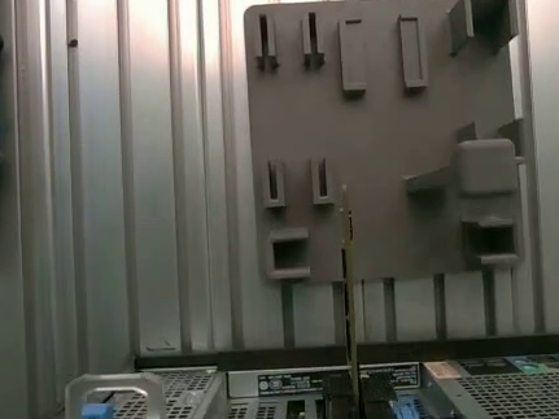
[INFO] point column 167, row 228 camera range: 40.6 centimetres
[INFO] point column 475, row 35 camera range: 39.0 centimetres
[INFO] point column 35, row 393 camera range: 40.6 centimetres
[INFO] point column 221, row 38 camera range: 40.9 centimetres
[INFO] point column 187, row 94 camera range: 40.8 centimetres
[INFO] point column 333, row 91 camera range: 39.5 centimetres
